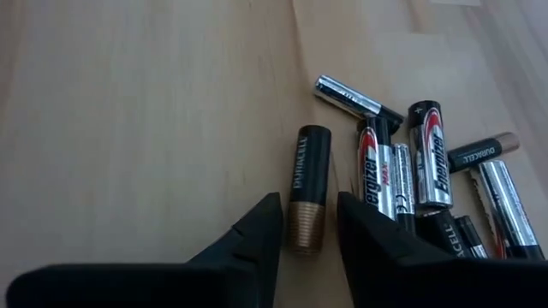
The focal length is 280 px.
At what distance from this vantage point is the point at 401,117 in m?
0.126

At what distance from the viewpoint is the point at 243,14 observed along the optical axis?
141 mm

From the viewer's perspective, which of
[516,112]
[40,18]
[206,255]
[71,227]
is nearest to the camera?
[206,255]

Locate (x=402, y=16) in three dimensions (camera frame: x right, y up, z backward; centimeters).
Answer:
(7.5, 8.1, -16.3)

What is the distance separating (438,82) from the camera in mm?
149

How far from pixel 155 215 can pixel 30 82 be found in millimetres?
74

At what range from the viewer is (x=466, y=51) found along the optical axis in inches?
6.39

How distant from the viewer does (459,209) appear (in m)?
0.123

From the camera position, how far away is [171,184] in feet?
0.345

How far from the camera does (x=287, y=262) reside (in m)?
0.103

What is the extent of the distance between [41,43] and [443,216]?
7.07 inches

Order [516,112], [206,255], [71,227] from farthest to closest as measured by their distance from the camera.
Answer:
[516,112]
[71,227]
[206,255]

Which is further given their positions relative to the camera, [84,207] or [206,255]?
[84,207]

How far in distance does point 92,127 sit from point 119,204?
0.033 m

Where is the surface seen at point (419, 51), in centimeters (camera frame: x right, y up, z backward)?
(8.1, 5.8, -15.5)

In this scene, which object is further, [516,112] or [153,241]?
[516,112]

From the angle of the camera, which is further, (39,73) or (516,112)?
(516,112)

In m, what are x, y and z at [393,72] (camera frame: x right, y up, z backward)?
(0.062, 0.043, -0.146)

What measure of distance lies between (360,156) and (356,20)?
8.5cm

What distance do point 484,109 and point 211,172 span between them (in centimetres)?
14.5

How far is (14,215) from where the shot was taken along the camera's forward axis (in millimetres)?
93

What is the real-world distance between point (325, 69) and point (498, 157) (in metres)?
0.097

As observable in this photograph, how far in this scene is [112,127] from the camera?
10.9 cm
